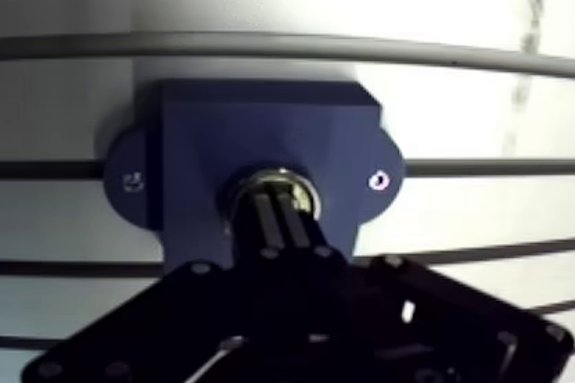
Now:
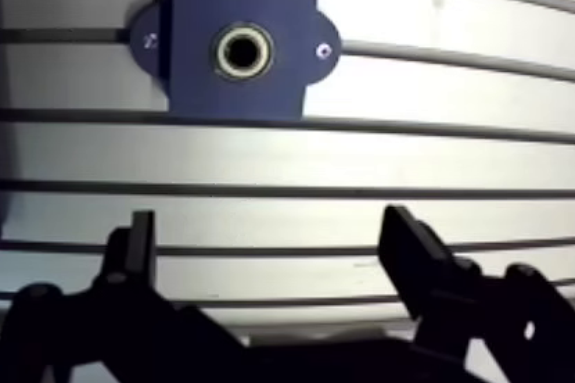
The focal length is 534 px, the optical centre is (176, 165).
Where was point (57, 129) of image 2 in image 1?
[12, 283]
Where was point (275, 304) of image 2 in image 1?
out of view
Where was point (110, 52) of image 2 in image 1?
[76, 190]
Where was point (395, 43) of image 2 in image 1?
[466, 157]
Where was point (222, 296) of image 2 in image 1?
out of view
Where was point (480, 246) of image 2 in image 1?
hidden
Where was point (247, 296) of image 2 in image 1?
out of view
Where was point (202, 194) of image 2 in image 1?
hidden
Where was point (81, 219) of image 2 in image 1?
hidden
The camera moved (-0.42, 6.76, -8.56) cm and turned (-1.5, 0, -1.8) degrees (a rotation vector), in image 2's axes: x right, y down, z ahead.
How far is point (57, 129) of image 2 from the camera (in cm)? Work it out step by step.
Same point in image 1: (12, 283)
Lens distortion: too large to triangulate
Estimated depth: about 32.0 cm
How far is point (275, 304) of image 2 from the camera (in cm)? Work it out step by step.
Same point in image 1: out of view, so can't triangulate
Estimated depth: about 39.7 cm
